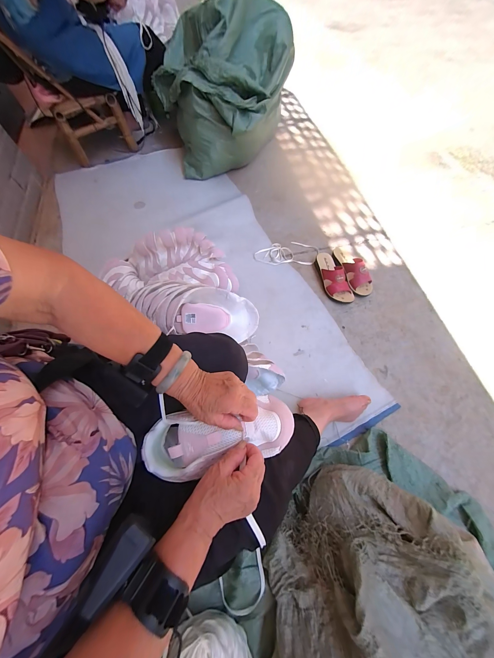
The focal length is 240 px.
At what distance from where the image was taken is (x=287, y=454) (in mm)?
429

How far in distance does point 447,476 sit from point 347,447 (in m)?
0.282

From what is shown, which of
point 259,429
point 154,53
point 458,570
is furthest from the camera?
point 154,53

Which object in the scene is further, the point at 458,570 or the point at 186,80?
the point at 186,80

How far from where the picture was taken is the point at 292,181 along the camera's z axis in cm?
111.4

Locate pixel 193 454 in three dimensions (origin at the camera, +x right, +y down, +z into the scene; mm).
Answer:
(-77, 181, 342)

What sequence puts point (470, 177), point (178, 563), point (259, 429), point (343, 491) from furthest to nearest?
point (470, 177), point (343, 491), point (259, 429), point (178, 563)

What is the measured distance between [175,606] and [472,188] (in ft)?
5.861

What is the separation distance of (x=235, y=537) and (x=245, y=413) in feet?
0.555

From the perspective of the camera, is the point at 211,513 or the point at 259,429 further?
the point at 259,429

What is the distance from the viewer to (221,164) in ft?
3.480

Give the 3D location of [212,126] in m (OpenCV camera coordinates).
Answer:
(-0.135, -0.806, 0.940)

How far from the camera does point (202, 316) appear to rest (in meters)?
0.567

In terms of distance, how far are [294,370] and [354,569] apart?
451 millimetres

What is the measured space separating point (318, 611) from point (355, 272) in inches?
34.59

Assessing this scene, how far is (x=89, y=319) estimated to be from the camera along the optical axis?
0.846ft

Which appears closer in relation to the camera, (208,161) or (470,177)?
(208,161)

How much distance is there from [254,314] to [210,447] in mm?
321

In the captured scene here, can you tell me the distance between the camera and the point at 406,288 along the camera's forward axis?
0.881m

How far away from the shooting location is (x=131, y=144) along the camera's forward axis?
121.4cm

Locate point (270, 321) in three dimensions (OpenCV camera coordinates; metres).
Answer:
(0.084, -0.025, 0.832)

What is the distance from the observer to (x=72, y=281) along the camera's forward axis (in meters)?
0.240

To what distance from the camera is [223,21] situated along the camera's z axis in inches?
33.26
